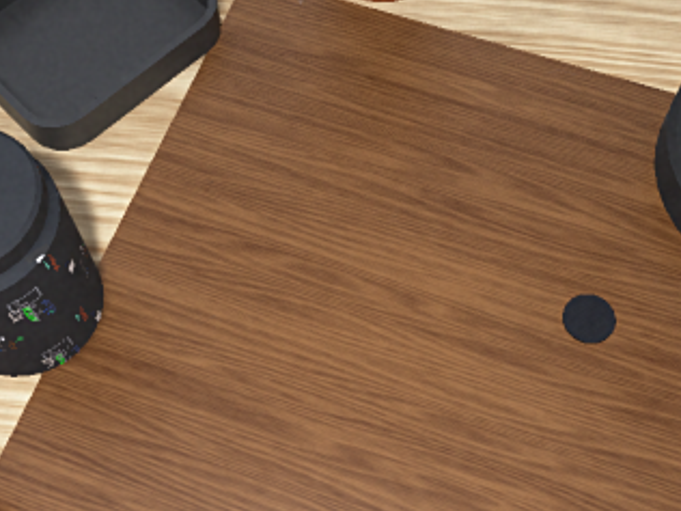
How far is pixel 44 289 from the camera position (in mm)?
476

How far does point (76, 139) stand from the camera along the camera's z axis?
0.588 meters

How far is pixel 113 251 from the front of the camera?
569mm

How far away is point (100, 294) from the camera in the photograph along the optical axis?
21.37 inches

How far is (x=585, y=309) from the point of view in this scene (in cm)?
54.8
